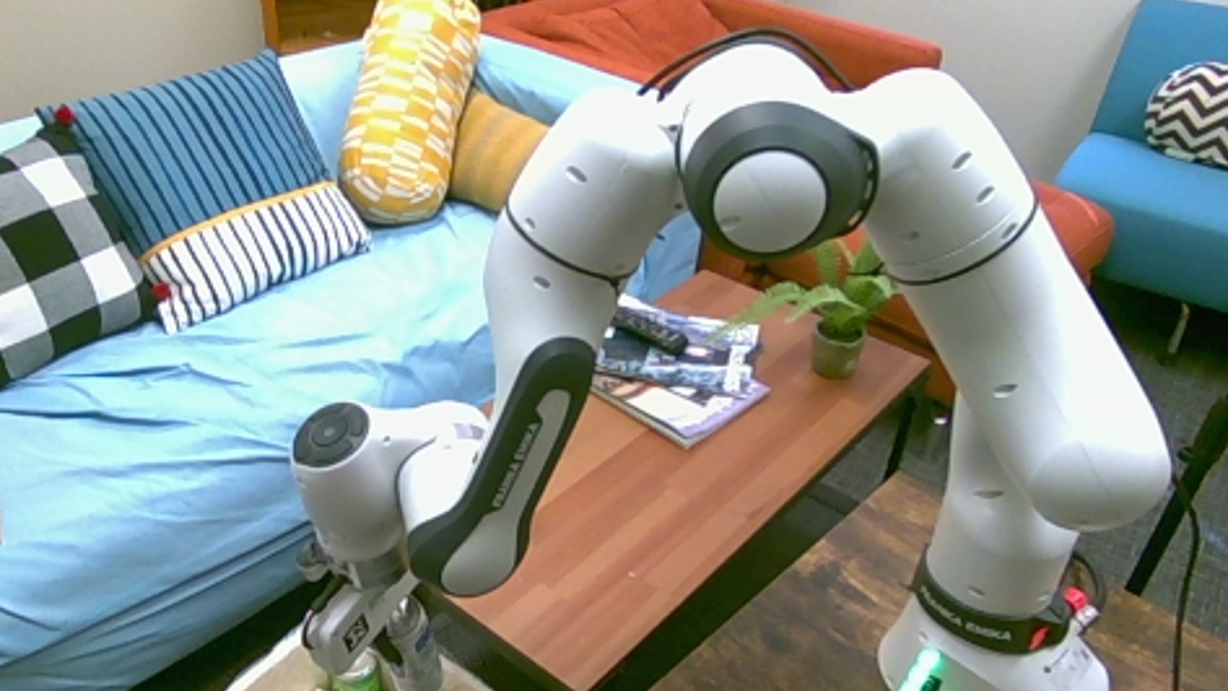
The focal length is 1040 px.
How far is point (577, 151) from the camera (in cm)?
73.0
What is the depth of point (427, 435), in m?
0.89
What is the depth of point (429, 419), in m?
0.90
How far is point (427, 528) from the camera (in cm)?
84.2
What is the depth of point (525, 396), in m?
0.78
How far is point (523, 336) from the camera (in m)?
0.77
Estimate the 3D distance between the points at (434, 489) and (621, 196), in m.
0.29
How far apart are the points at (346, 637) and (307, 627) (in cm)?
4.7
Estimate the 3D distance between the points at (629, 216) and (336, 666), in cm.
51.1
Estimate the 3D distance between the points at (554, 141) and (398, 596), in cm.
49.5
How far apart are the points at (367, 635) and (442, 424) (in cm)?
24.3
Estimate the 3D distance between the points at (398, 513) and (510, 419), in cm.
19.3
